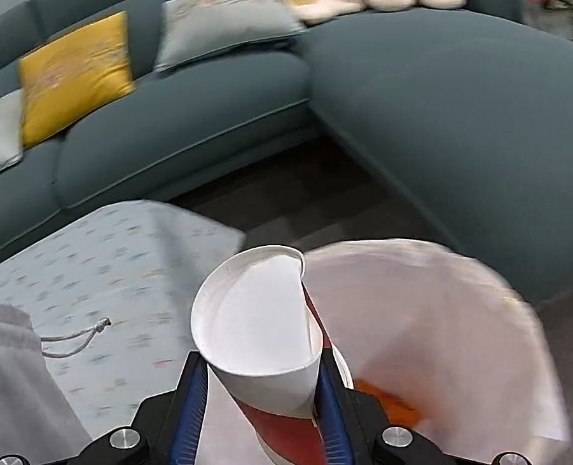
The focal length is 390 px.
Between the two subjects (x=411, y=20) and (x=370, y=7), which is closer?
(x=411, y=20)

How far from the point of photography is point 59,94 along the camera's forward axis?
3.301ft

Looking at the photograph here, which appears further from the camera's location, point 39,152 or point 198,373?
point 39,152

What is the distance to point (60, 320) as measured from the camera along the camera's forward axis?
0.384 m

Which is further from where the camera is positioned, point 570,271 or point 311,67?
point 311,67

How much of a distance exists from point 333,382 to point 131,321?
1.013ft

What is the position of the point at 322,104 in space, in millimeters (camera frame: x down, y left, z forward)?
(-300, -85, 889)

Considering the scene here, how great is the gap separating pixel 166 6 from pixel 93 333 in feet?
4.053

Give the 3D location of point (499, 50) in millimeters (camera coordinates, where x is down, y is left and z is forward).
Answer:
(-414, -477, 720)

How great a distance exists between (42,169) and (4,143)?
246 mm

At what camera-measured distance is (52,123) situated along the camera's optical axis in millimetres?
1024

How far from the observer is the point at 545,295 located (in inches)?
16.26

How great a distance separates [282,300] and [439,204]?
0.493 m

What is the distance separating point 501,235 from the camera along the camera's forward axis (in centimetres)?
45.2

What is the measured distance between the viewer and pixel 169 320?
35.3 centimetres

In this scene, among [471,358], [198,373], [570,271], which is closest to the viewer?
[198,373]

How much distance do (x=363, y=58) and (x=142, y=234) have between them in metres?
0.641

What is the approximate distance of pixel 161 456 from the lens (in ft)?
0.230

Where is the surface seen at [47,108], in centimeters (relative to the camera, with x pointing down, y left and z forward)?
(-39.9, 72.4, 101.3)

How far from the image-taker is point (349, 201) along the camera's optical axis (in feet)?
3.637

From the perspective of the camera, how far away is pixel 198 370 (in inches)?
4.15

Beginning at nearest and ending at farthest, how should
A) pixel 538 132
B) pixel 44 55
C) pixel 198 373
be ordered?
pixel 198 373, pixel 538 132, pixel 44 55

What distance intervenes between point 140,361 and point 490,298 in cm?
29.7
